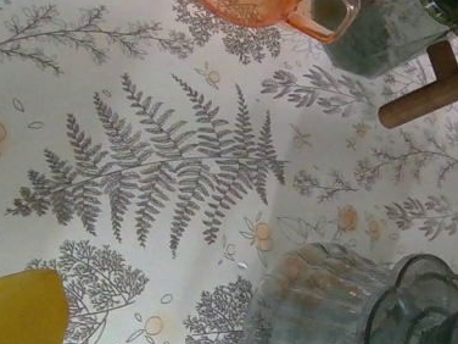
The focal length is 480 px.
(1) To tap the handle on the edge farthest from the gripper, which edge should the gripper aim for, left or right as seen by the camera?
Solution: right
(2) Splitting the image down the middle, would the right piece hold less or more of the handle than the left piece?
Solution: more
